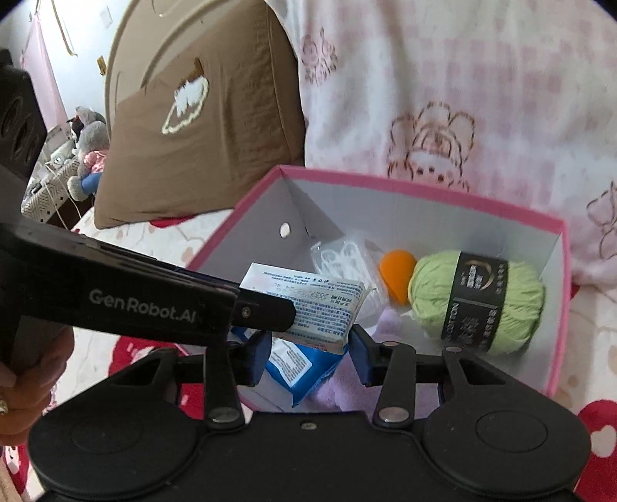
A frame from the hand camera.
How far does the pack at (x=309, y=305) lie from the point of view of this shot? 5.6 in
How far does the box at (x=424, y=189) lie from the point of view of this shot? 8.5 in
How far does the spot at pixel (x=387, y=86) lie from the point of view of this shot? 9.8 in
How far does the spot at pixel (x=500, y=285) lie from the point of view of this shot? 6.9 in
